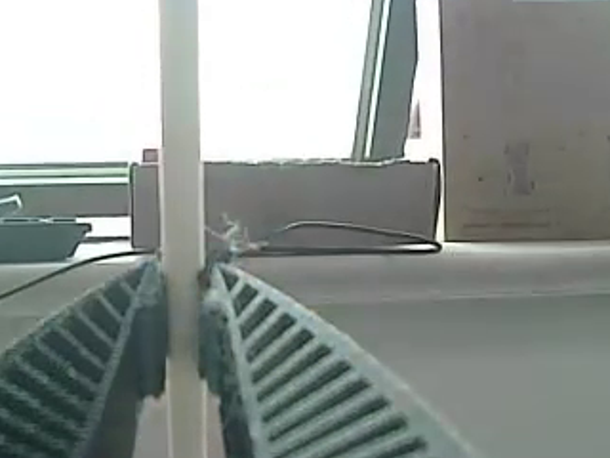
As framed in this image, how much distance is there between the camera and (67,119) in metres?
0.85

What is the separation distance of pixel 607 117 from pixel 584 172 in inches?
1.67

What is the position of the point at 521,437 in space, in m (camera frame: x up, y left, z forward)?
(-0.131, -0.135, 0.584)

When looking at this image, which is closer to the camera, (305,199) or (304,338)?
(304,338)

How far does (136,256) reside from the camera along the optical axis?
487mm

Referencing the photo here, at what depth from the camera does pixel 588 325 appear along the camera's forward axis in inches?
23.31

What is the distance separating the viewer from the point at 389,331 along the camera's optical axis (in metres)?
0.56

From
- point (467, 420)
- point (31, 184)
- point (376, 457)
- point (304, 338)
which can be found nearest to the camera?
point (376, 457)

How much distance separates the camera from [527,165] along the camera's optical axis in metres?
0.63

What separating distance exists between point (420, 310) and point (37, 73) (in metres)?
0.47

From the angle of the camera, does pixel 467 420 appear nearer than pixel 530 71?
Yes

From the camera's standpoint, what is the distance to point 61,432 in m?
0.10

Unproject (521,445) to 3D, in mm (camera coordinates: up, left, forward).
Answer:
(-135, -135, 584)

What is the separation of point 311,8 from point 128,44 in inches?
8.07

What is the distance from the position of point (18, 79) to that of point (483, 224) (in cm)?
47.2

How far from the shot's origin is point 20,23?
798 mm

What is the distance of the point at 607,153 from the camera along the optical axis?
63.3 cm

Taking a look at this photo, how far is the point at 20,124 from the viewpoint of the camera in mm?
833

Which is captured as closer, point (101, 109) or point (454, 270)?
point (454, 270)

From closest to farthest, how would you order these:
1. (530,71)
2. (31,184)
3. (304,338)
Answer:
(304,338)
(530,71)
(31,184)

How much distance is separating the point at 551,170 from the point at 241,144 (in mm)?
399

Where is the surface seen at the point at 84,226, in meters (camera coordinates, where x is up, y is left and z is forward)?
(0.001, 0.127, 0.488)

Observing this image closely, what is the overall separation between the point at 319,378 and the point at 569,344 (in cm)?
51.4
